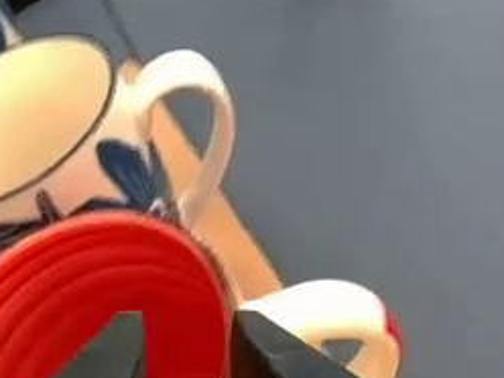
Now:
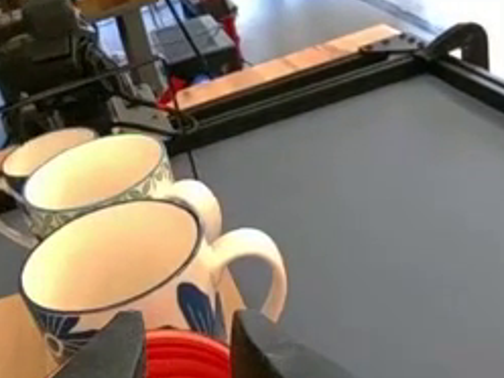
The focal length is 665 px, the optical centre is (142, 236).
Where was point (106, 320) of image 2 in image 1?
[18, 207]
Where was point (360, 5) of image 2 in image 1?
out of view
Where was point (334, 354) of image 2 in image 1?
[297, 179]
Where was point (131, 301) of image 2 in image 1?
[38, 184]
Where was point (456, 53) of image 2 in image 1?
out of view
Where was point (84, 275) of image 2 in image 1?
out of view
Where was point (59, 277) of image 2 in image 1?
out of view
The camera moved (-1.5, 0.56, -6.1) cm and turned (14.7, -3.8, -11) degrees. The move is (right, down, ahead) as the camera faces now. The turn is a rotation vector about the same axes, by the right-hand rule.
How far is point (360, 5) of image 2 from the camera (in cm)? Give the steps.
Same point in image 1: out of view, so can't triangulate
Depth by eye ≈ 358.5 cm
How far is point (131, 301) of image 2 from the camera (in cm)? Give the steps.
Same point in image 1: (38, 184)
Lens distortion: small
Without the rotation = (38, 184) rotated by (-14.7, 3.8, 11) degrees = (77, 340)
Parallax in x = 77 - 131 = -54 px
Pixels from centre = 77 - 142 = -65 px
Depth = (focal length × move right - pixels from centre × move ahead) / parallax = (665 × (-1.5) - (-65) × (-6.1)) / (-54) = (-997.5 - 396.5) / (-54) = -1394 / (-54) = 25.8 cm
